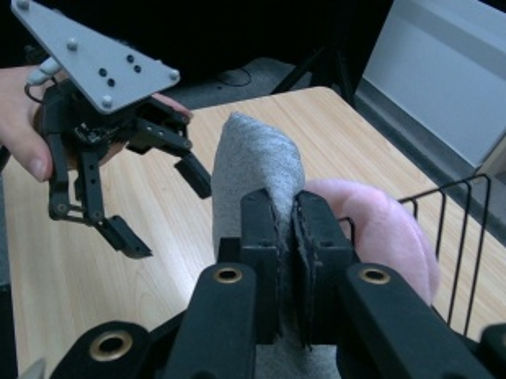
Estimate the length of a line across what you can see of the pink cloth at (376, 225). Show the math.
Actual size ≈ 11.2 cm
Opposite edges: (341, 180), (433, 297)
Apparent size = √((433 - 341)² + (297 - 180)²) = 149 px
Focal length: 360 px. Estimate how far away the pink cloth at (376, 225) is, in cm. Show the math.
Distance = focal length · actual size / apparent size = 360 · 11.2 / 149 = 27.1 cm
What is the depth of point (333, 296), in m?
0.078
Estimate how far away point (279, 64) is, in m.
1.865
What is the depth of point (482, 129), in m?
1.373
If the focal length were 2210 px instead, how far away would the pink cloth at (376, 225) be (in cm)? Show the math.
Distance = focal length · actual size / apparent size = 2210 · 11.2 / 149 = 166.1 cm
